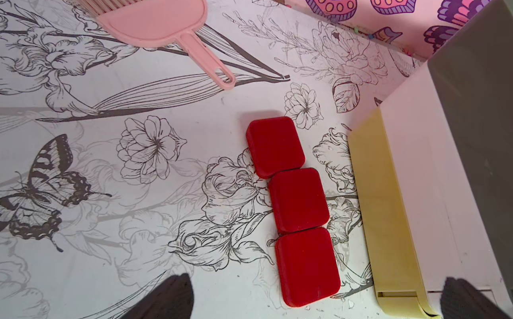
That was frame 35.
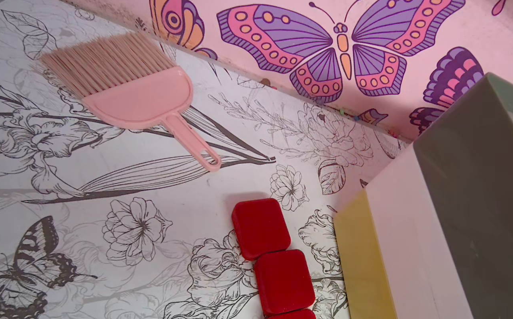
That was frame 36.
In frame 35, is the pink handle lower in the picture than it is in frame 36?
no
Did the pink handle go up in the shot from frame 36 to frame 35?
yes
